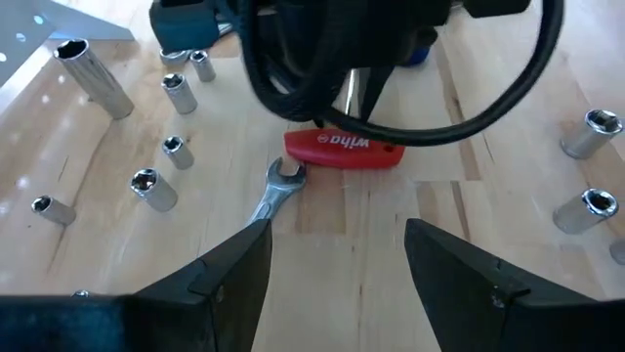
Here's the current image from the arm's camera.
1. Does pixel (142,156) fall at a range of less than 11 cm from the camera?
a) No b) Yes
a
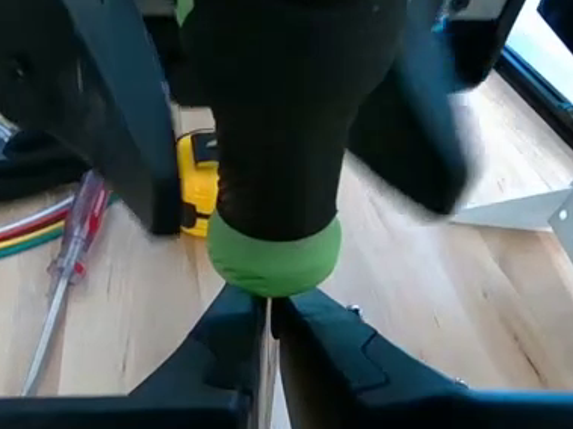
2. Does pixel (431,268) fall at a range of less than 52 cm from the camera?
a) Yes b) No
a
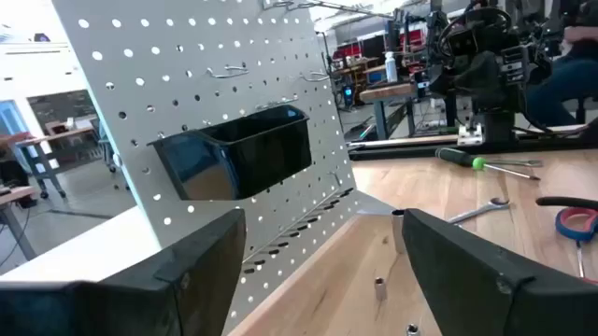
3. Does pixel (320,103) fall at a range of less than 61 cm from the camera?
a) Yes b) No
a
